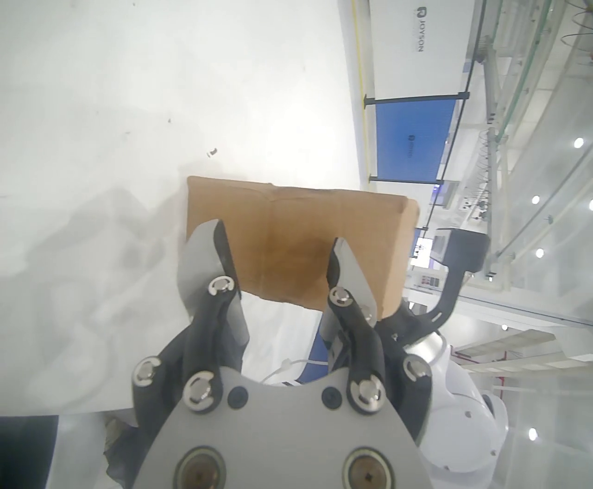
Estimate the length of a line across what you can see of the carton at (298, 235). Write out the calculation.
Real span ≈ 7.7 cm
Edges: (291, 303), (304, 188)
Span in pixels = √((304 - 291)² + (303 - 188)²) = 116 px
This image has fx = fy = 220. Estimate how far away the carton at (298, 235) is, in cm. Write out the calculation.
Depth = focal length × real span / span in pixels = 220 × 7.7 / 116 = 14.6 cm
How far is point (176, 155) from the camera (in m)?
0.16
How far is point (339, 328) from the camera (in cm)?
8.5
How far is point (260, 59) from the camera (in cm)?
22.1
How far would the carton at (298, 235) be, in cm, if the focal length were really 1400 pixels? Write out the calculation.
Depth = focal length × real span / span in pixels = 1400 × 7.7 / 116 = 92.9 cm
